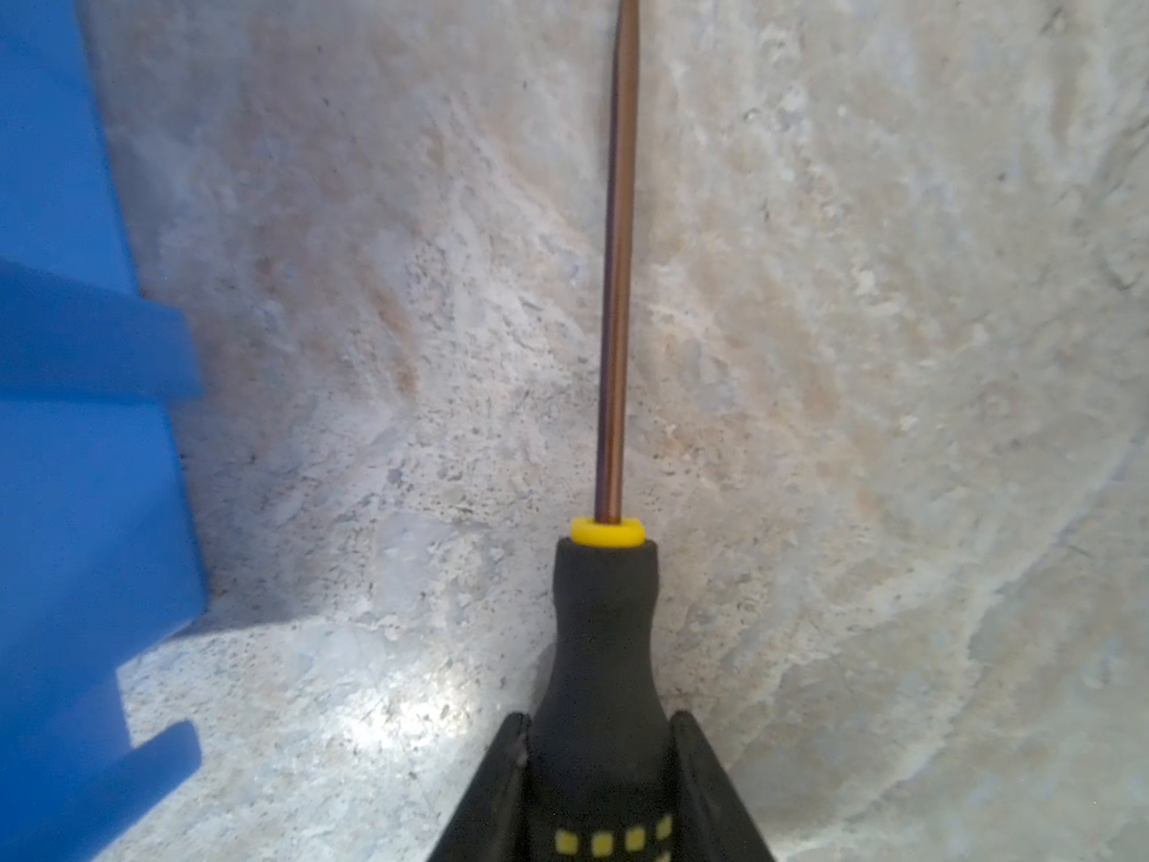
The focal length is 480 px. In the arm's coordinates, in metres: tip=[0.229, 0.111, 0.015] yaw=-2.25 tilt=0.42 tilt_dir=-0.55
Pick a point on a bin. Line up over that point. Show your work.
Bin: pixel (38, 447)
Spot straight below the gripper: (591, 729)
Error right in the picture ≈ -0.080 m
Error up in the picture ≈ 0.053 m
Picture right, in the arm's axes = (cos(yaw), sin(yaw)) = (cos(-2.25), sin(-2.25)) = (-0.628, -0.778)
Picture up, in the arm's axes = (-sin(yaw), cos(yaw)) = (0.778, -0.628)
Move = error right × picture right + error up × picture up = -0.080 × (-0.628, -0.778) + 0.053 × (0.778, -0.628) = (0.091, 0.029) m
Goal = tip + move = (0.229, 0.111) + (0.091, 0.029) = (0.320, 0.140) m
Length of the move = √(0.091² + 0.029²) = 0.096 m
Lined up to begin with (within 0.02 m)? 0.096 ≥ 0.02, so no
